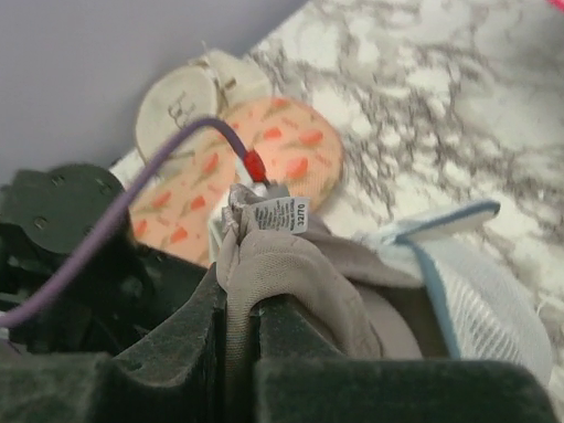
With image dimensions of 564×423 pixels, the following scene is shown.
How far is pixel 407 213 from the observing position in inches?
20.40

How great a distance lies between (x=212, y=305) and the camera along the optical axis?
0.105 m

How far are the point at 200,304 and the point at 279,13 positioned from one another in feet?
2.495

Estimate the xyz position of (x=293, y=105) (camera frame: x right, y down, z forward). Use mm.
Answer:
(13, -129, 583)

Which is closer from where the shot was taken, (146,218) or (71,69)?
(146,218)

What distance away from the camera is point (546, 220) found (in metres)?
0.469

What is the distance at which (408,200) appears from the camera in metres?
0.526

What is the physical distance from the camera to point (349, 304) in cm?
14.1

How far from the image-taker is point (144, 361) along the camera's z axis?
2.93 inches

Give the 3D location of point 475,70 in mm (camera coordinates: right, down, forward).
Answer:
(232, -170, 584)

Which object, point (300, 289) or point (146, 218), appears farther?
point (146, 218)

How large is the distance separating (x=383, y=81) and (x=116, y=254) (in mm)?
457

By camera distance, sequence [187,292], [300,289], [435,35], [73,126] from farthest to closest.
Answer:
[73,126]
[435,35]
[187,292]
[300,289]

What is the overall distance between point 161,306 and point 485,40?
1.705 feet

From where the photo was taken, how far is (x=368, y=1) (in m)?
0.706

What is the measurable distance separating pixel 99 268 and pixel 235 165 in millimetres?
306

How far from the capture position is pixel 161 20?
2.199 ft
